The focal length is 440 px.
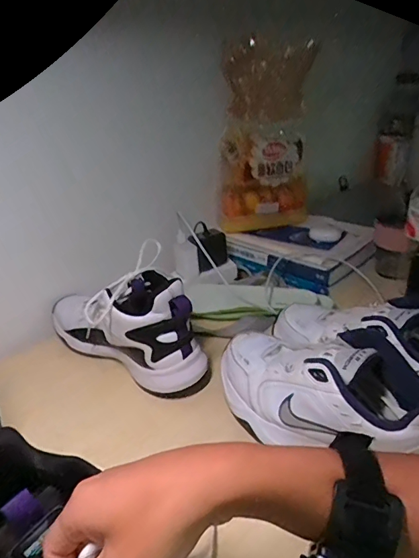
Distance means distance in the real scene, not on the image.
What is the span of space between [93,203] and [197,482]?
2.374ft

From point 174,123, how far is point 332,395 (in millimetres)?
624

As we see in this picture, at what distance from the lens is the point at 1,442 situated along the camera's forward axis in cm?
32.0

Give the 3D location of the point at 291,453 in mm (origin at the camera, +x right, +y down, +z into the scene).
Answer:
(47, 102, 257)

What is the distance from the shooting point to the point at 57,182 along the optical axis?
860 millimetres

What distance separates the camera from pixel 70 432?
513mm

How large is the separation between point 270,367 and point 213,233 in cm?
35.6

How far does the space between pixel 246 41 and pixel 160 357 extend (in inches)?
21.86

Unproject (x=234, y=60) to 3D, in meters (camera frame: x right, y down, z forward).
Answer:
(0.044, -0.383, 0.773)

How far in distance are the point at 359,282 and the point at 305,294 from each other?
0.09 metres

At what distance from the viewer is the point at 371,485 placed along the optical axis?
0.785 feet

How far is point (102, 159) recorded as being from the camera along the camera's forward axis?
0.86m

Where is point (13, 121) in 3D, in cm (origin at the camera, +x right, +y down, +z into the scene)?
(-35.7, -28.7, 80.6)

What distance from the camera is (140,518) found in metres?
0.24

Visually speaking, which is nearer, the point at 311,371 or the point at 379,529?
the point at 379,529

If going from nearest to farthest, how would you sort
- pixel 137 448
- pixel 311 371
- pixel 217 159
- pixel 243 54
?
1. pixel 311 371
2. pixel 137 448
3. pixel 243 54
4. pixel 217 159

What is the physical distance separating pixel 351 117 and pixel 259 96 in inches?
6.89

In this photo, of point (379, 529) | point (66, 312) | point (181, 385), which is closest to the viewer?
point (379, 529)

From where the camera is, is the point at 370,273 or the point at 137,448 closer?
the point at 137,448

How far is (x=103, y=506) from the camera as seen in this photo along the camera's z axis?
251 mm

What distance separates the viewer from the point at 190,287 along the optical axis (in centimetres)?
77.6

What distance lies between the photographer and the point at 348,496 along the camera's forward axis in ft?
0.77

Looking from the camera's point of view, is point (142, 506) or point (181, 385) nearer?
point (142, 506)
